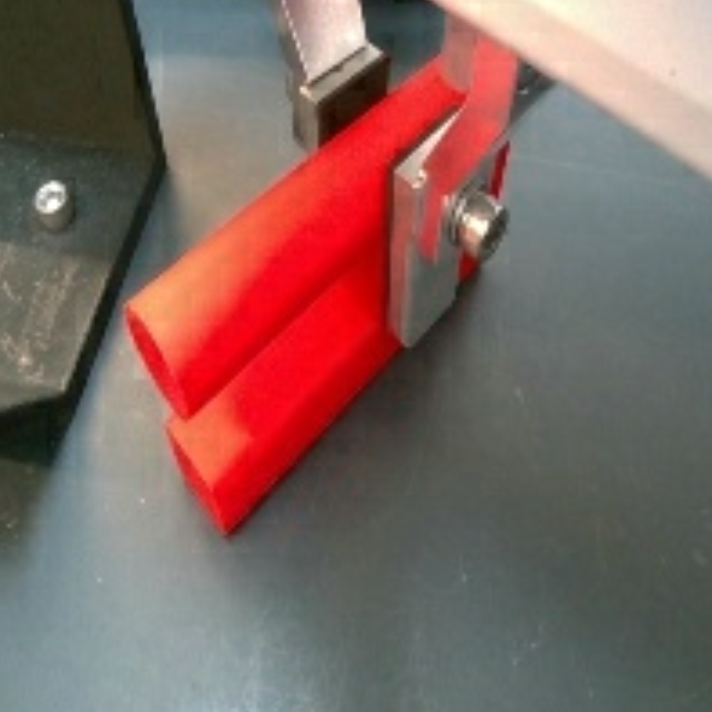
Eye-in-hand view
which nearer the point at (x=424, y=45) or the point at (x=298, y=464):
the point at (x=298, y=464)
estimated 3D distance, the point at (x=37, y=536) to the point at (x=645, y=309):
17.4 cm
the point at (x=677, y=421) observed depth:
15.4 cm
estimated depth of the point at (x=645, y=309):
17.1 cm
